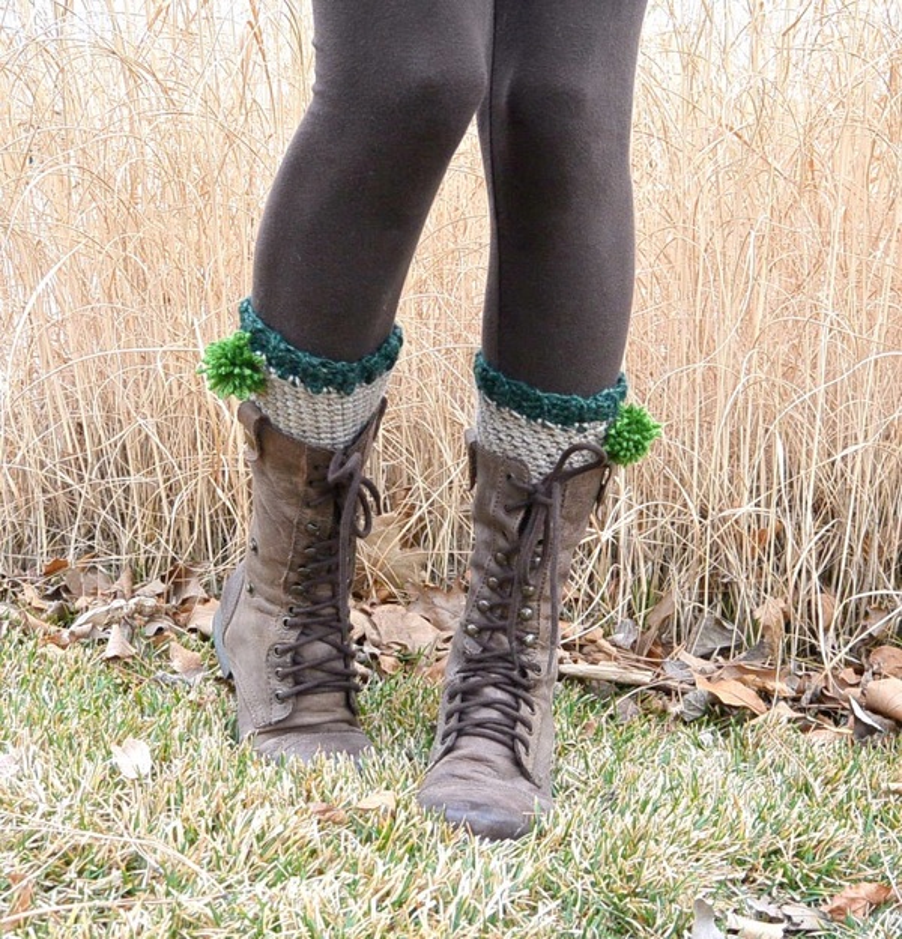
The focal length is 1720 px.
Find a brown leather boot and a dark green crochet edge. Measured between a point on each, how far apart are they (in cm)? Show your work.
Brown leather boot: pixel (508, 645), depth ≈ 142.8 cm
Dark green crochet edge: pixel (314, 364), depth ≈ 132.7 cm
Gap across the image ≈ 27.5 cm
Depth gap = 142.8 − 132.7 = 10.1 cm
Distance = √(gap across the image² + depth gap²) = √(27.5² + 10.1²) = 29.3 cm
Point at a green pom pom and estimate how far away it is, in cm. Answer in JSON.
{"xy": [233, 367], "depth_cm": 135.1}
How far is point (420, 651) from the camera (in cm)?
176.6
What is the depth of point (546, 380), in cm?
136.0
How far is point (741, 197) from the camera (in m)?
1.841
